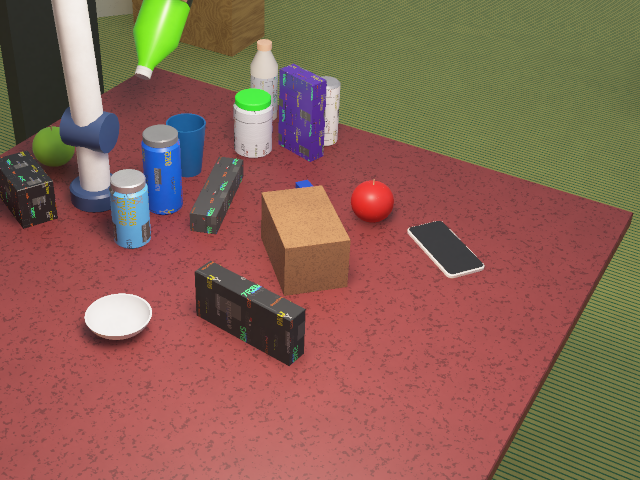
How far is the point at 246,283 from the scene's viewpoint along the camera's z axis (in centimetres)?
148.2

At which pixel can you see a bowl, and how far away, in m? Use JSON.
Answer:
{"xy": [118, 316], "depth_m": 1.537}

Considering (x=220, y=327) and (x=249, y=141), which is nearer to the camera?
(x=220, y=327)

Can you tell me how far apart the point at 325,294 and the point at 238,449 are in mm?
359

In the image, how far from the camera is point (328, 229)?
1.592 metres

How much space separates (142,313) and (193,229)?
24.7cm

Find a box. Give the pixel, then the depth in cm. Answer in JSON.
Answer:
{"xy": [302, 112], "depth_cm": 190.1}

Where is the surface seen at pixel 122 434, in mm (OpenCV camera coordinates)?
(-268, 264, 1344)

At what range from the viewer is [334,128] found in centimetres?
197.6

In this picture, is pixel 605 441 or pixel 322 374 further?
pixel 605 441

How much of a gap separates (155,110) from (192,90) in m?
0.119

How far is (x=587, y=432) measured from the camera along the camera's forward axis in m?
2.420

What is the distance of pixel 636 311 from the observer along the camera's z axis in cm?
281.2

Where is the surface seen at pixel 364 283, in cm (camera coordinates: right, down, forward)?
(7.3, 7.2, 163.7)

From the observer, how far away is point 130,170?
165.4 centimetres

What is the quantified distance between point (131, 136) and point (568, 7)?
3184 mm

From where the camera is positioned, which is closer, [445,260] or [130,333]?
[130,333]

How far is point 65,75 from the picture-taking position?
163.6 centimetres

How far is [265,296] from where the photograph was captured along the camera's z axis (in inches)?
57.42
